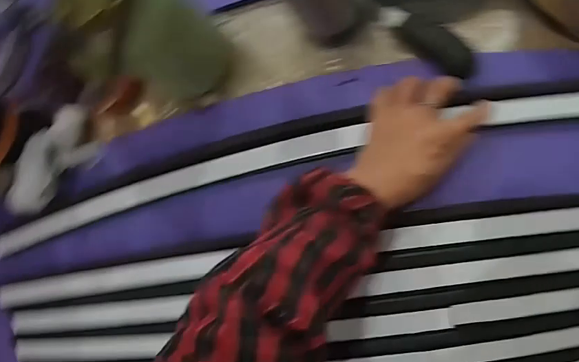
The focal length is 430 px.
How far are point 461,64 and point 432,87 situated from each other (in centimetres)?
5.4

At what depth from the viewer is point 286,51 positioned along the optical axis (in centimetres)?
43.2

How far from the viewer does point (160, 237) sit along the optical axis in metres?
0.441

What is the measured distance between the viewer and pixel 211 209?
1.409ft

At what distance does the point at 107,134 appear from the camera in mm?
488

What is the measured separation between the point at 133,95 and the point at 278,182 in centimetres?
22.4

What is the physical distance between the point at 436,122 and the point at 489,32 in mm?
131

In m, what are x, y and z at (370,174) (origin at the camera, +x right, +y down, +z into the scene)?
(0.065, -0.005, 0.340)

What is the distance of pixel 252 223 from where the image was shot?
0.420m

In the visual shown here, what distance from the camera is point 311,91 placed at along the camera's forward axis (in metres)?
0.414

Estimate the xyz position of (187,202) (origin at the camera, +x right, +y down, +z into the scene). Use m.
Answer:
(-0.106, 0.018, 0.434)

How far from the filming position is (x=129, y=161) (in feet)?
1.468

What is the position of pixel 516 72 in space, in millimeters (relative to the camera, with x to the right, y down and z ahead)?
(205, -112, 354)

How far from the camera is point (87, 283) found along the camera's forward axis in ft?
1.497

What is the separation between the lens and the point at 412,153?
33.2 centimetres
